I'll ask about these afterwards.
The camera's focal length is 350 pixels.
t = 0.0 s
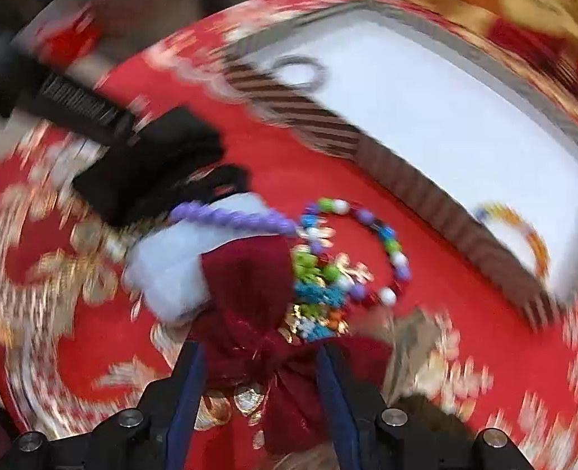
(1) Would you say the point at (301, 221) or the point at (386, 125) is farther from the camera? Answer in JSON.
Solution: {"estimate": "point at (386, 125)"}
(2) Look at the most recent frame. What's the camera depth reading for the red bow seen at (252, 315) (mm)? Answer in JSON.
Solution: {"estimate_mm": 158}
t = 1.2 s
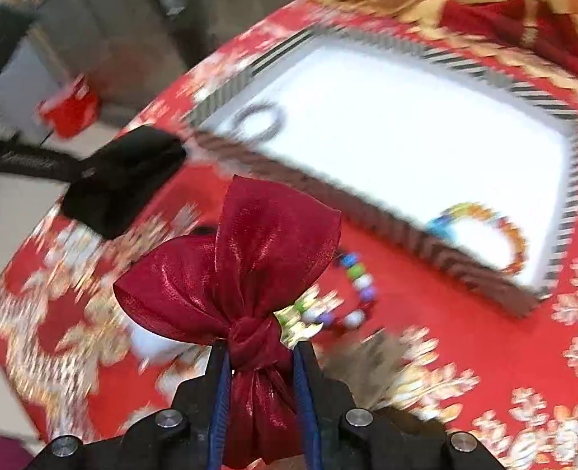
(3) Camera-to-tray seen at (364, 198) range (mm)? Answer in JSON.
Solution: {"estimate_mm": 218}
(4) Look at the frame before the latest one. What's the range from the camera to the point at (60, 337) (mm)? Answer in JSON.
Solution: {"estimate_mm": 177}
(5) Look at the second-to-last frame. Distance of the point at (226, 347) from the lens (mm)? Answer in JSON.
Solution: {"estimate_mm": 156}
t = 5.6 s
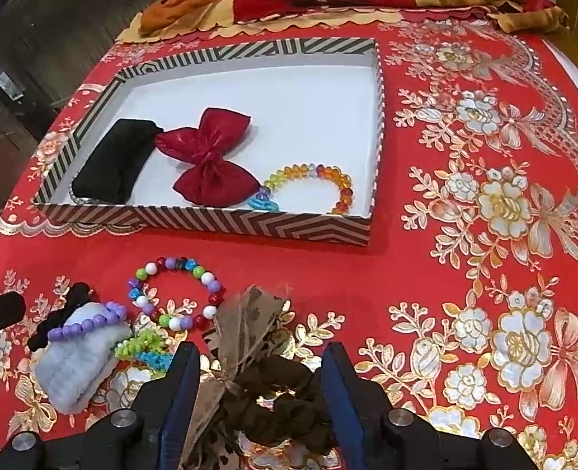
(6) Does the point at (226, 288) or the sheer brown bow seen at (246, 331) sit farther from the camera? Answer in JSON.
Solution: {"estimate": "point at (226, 288)"}
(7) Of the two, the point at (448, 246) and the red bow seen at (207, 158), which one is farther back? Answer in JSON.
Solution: {"estimate": "red bow seen at (207, 158)"}
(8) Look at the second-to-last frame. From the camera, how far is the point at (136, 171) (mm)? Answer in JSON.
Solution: {"estimate_mm": 227}
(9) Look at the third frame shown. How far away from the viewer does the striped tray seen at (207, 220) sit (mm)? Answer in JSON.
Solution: {"estimate_mm": 245}
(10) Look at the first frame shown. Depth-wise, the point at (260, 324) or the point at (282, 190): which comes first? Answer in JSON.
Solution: {"estimate": "point at (260, 324)"}
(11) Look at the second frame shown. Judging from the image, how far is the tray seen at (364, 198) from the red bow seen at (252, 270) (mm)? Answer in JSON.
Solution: {"estimate_mm": 121}
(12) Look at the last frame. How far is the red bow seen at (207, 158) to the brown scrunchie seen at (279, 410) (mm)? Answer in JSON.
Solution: {"estimate_mm": 203}
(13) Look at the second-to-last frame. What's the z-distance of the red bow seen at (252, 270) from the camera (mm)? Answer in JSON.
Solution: {"estimate_mm": 121}
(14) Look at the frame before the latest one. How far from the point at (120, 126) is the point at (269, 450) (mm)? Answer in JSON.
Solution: {"estimate_mm": 2228}
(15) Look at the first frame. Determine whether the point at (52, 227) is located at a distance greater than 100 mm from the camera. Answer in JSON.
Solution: {"estimate": true}
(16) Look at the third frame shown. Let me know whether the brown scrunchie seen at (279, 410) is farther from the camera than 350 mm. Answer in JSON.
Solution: {"estimate": false}
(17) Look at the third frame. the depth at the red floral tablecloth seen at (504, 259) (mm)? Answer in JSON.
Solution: {"estimate_mm": 212}
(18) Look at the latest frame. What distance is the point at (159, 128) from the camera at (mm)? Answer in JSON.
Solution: {"estimate_mm": 328}
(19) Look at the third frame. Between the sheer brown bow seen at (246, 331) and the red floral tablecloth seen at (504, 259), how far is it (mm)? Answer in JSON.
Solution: {"estimate_mm": 184}
